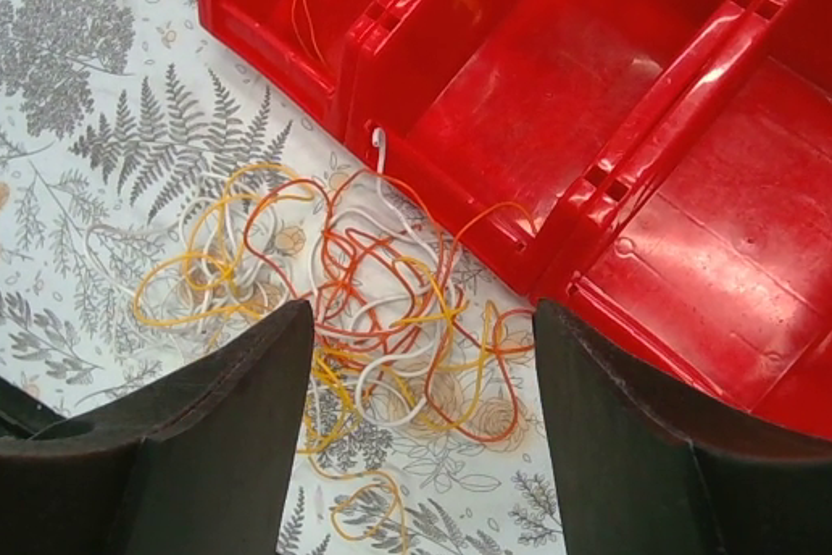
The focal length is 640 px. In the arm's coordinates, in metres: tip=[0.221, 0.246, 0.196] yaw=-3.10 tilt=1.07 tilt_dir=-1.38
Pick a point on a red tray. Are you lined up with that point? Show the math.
Red tray: at (676, 79)
Where the gripper would land if lowered straight down: (520, 336)
Gap right in the image ~ 0.073 m
Gap up in the image ~ 0.095 m
Image right, in the arm's axes = (cos(yaw), sin(yaw)) = (cos(-3.10), sin(-3.10)) = (-0.999, -0.042)
Image up, in the arm's axes = (-sin(yaw), cos(yaw)) = (0.042, -0.999)
Move = gap right * image right + gap up * image up = 0.073 * (-0.999, -0.042) + 0.095 * (0.042, -0.999) = (-0.069, -0.098) m
Target = tip + move = (0.221, 0.246) + (-0.069, -0.098) = (0.152, 0.148) m
Distance to move = sqrt((-0.069)**2 + (-0.098)**2) = 0.120 m
Lined up (within 0.02 m)? 0.120 >= 0.02, so no
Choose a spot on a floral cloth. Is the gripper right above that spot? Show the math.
Floral cloth: at (74, 95)
Where the gripper would land if lowered straight down: (520, 336)
Gap right in the image ~ -0.288 m
Gap up in the image ~ 0.158 m
Image right, in the arm's axes = (cos(yaw), sin(yaw)) = (cos(-3.10), sin(-3.10)) = (-0.999, -0.042)
Image up, in the arm's axes = (-sin(yaw), cos(yaw)) = (0.042, -0.999)
Move = gap right * image right + gap up * image up = -0.288 * (-0.999, -0.042) + 0.158 * (0.042, -0.999) = (0.294, -0.146) m
Target = tip + move = (0.221, 0.246) + (0.294, -0.146) = (0.515, 0.100) m
Distance to move = sqrt(0.294**2 + (-0.146)**2) = 0.328 m
Lined up (within 0.02 m)? 0.328 >= 0.02, so no
